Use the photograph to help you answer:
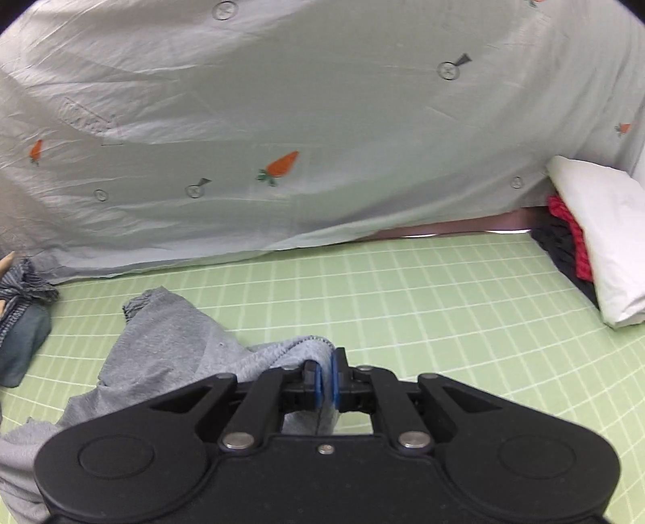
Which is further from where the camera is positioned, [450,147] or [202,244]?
[202,244]

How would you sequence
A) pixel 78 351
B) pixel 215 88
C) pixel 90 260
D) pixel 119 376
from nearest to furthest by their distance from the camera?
pixel 119 376, pixel 215 88, pixel 78 351, pixel 90 260

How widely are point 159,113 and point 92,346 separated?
358mm

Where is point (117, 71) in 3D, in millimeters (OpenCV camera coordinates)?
(-285, -281, 251)

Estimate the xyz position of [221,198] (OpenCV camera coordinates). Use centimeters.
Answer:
(-16.8, -12.9, 43.4)

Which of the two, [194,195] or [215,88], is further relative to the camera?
[194,195]

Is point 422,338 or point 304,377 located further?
point 422,338

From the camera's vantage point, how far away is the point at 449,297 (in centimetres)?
39.7

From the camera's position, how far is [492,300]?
384 millimetres

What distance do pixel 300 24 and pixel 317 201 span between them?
0.264 metres

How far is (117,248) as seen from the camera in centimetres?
47.6

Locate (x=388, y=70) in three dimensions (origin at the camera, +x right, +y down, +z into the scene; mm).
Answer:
(75, -264, 304)

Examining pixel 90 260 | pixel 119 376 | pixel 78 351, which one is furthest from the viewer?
pixel 90 260

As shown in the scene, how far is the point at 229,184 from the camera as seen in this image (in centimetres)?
41.8

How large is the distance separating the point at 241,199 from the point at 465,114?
14.16 inches

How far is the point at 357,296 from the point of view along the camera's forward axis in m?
0.410

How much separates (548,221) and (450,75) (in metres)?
0.340

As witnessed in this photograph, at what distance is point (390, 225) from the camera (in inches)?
19.08

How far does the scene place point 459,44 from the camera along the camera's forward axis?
0.893ft

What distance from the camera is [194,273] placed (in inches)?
18.72

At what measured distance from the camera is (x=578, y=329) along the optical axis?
323mm

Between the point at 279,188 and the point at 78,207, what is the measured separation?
15.58 inches

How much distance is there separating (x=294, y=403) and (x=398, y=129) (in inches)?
15.33
